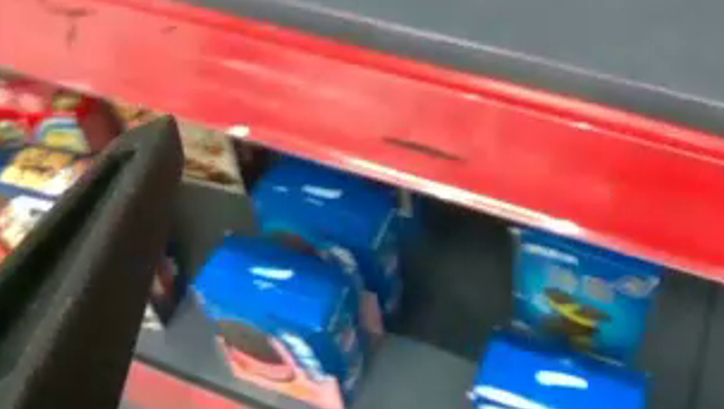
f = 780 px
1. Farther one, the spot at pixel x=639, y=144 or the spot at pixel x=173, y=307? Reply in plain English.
I think the spot at pixel x=173, y=307.
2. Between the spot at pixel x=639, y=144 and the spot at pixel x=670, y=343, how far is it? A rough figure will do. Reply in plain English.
Estimated: 38 centimeters.
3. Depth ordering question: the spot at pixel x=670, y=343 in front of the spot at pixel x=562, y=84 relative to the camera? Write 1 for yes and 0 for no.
0
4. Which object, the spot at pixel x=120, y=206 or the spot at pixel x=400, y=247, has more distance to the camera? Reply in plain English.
The spot at pixel x=400, y=247 is deeper.
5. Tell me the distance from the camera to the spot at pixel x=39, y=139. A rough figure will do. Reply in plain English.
About 62 centimeters from the camera.
